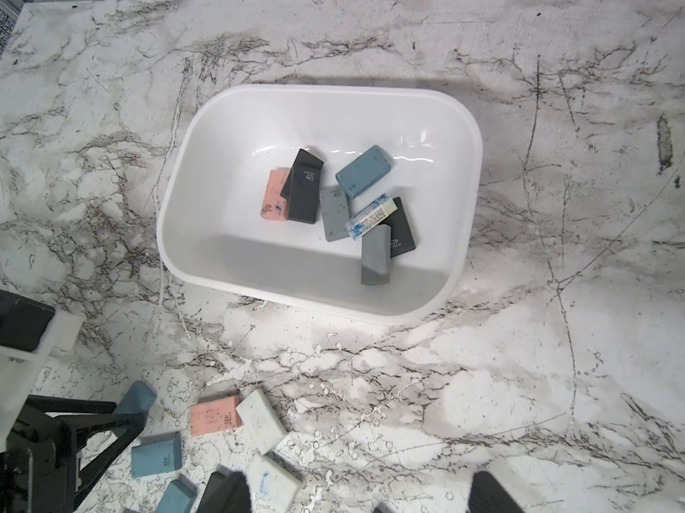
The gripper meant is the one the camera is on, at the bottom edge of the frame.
Ignoring sideways offset, the blue eraser at (369, 168) is ahead of the fingertips along the gripper's axis by 264 millimetres.
The sideways correction needed to align the end effector with the blue eraser at (369, 168) is 4 millimetres to the right.
